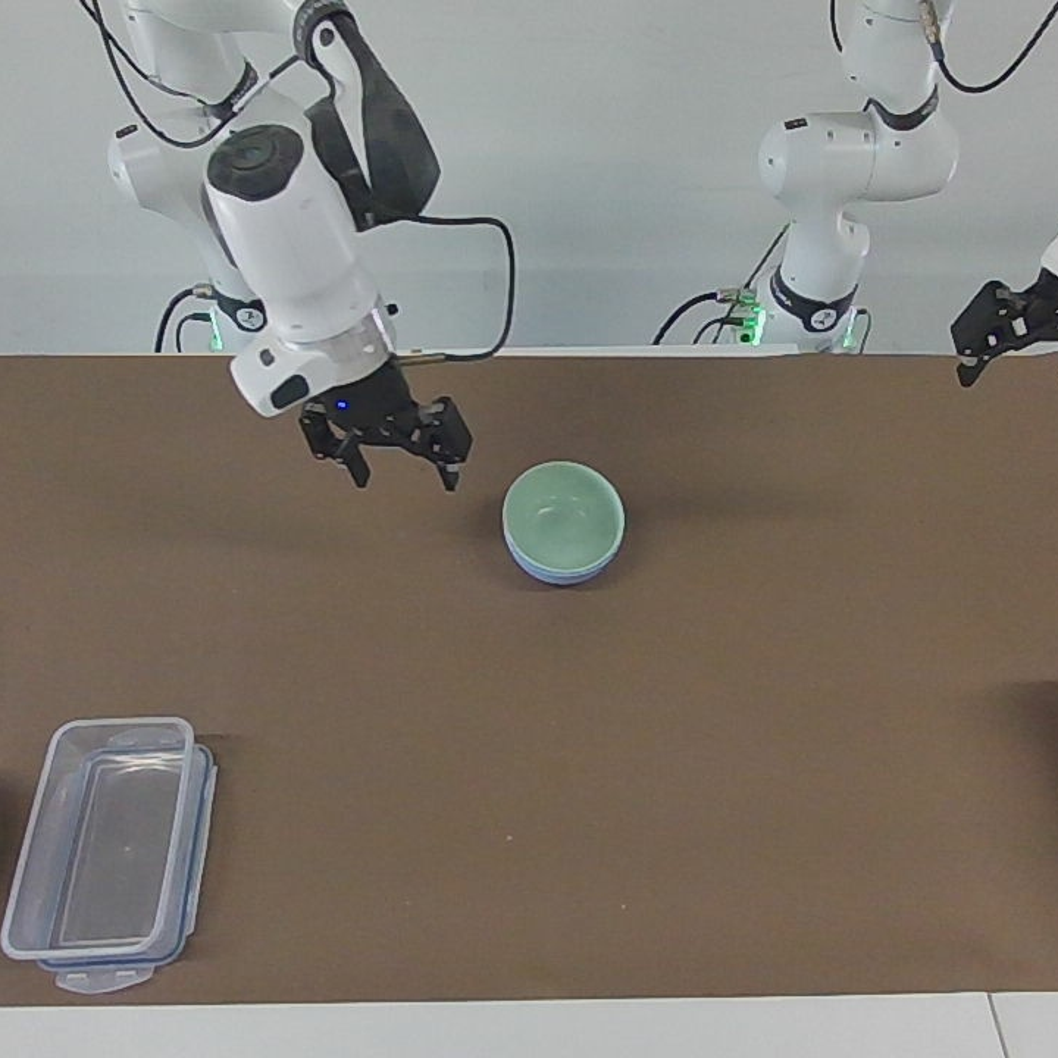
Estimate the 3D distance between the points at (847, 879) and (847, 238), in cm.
81.9
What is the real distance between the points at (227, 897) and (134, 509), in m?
0.484
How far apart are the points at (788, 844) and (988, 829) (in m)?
0.198
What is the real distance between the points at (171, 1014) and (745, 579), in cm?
71.2
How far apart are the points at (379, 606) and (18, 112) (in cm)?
122.4
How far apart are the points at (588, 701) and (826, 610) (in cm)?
29.6
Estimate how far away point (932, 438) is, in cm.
117.0
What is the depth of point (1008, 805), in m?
0.893
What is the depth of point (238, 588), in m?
1.021
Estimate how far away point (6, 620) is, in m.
0.991
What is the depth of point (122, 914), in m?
0.818
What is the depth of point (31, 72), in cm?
152.3
